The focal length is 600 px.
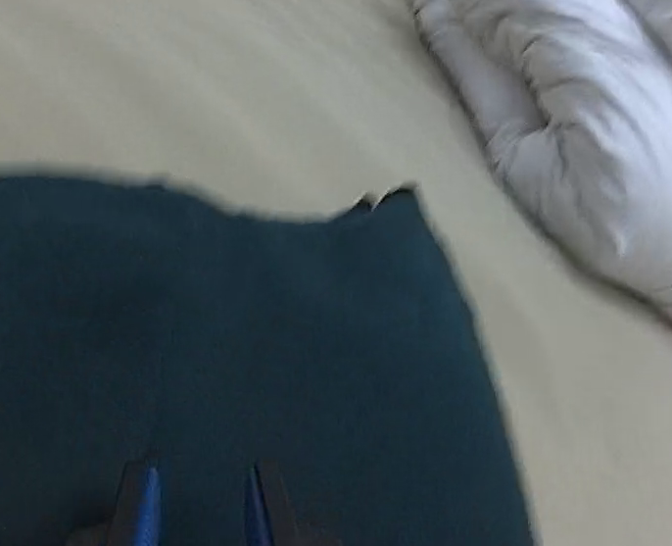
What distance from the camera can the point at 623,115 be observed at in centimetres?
53.0

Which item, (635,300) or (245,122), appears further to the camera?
(635,300)

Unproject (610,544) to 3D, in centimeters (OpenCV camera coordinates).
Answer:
(20.0, 17.7, 35.4)

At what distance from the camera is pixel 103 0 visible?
31.4 cm

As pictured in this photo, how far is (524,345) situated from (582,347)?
122 mm

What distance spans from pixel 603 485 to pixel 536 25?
46.9 centimetres

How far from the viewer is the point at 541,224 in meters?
0.603

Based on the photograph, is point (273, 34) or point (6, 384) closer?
point (6, 384)

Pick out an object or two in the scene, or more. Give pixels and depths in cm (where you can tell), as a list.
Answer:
- dark green garment (200, 389)
- crumpled white duvet (601, 95): 54.0 cm

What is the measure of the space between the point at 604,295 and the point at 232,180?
0.523m

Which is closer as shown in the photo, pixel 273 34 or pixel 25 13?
pixel 25 13

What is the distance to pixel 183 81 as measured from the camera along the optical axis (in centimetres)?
31.2

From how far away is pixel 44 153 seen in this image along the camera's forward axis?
0.696ft

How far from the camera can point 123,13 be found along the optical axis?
1.046 ft

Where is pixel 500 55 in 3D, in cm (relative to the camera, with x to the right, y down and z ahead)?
(20.8, -26.1, 67.8)

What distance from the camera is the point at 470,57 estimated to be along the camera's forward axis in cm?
73.4

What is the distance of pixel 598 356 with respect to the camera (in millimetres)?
519

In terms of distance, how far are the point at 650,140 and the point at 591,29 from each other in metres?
0.136
